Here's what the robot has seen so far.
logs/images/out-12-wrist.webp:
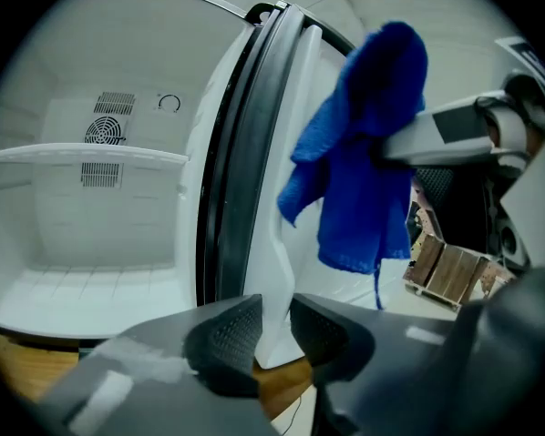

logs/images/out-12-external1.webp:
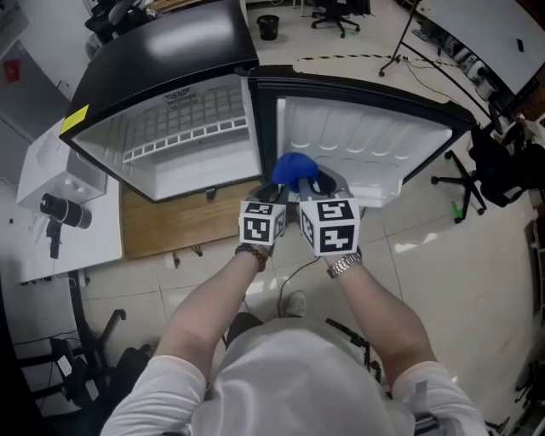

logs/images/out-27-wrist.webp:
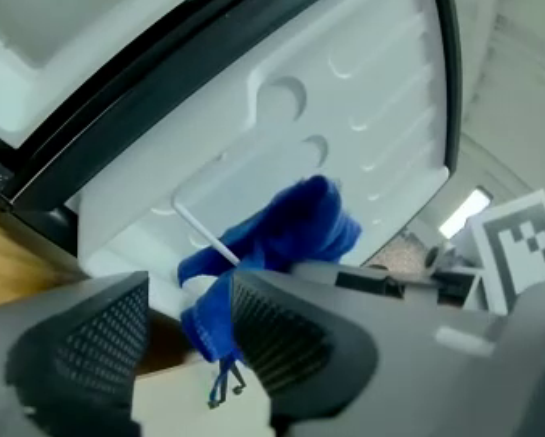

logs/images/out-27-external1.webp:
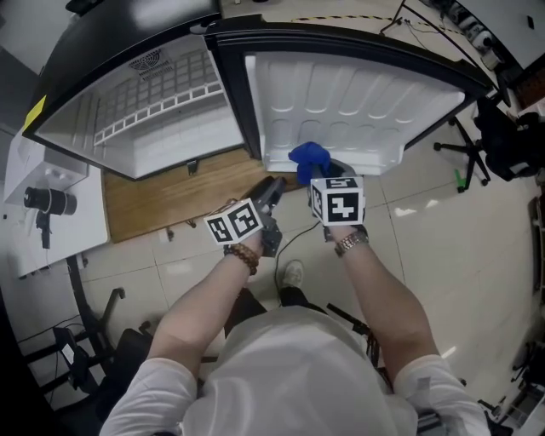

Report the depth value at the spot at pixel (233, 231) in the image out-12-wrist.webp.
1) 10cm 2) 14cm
1
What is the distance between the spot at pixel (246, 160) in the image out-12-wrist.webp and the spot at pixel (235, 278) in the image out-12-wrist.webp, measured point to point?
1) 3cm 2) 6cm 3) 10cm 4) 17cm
3
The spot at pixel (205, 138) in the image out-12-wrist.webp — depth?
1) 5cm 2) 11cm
2
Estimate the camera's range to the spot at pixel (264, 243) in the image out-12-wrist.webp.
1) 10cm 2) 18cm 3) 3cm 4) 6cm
1
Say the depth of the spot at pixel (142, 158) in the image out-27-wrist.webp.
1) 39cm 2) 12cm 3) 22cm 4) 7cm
2
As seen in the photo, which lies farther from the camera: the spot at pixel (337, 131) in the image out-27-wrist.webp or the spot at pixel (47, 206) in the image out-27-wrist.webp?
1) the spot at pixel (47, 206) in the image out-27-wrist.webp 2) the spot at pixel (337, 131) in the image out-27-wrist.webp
2
